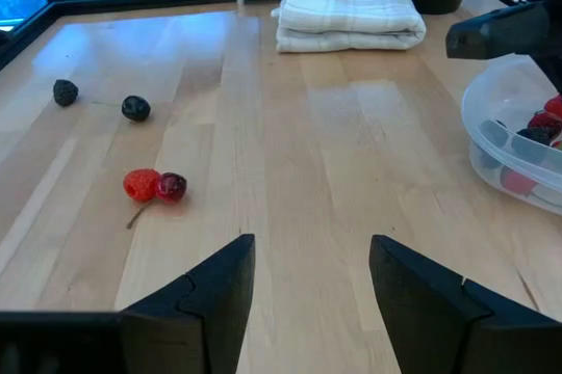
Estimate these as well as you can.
Question: If I exchange the positions of the red cherry @ column 171, row 185 and the blackberry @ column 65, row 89, which way does the blackberry travel in this photo, left or right?
Answer: right

Question: Someone sees this photo reflected in a mirror. Which half, right or left, should they look at to find the dark berry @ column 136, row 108?
Answer: right

Question: Looking at a see-through print of this image from the printed side, is the red cherry @ column 171, row 185 to the left or right of the blackberry?
Answer: right

Question: Would a small move of the gripper to the camera's left take it farther from the dark berry?
Answer: no

